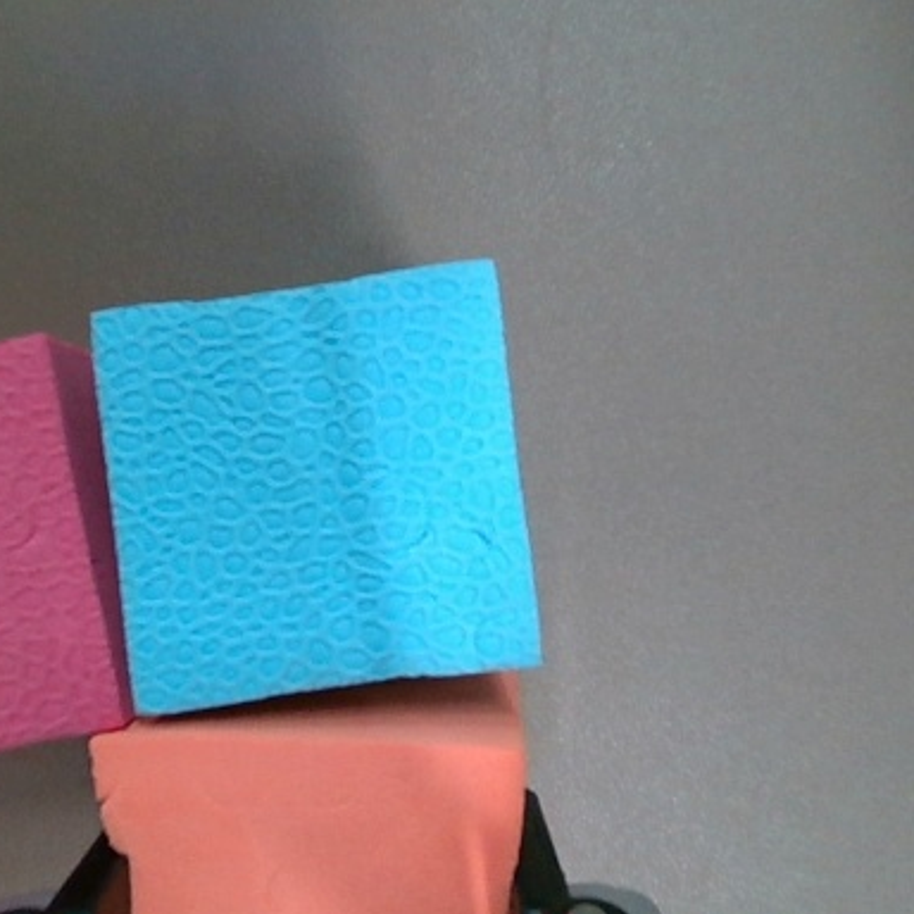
Input: How far away from the viewer does the light blue cube sit? Give it in centimetres.
Output: 13.1 cm
Input: In the actual world, the light blue cube seen at [315, 451] is how far from the orange block seen at [320, 843]? Give it in centimetres.
Output: 5.4 cm
Input: What's the actual width across the light blue cube? Give it in centimetres.
Output: 5.7 cm
Input: Please report the distance between the lens and the orange block. Give it in centimetres.
Output: 12.5 cm
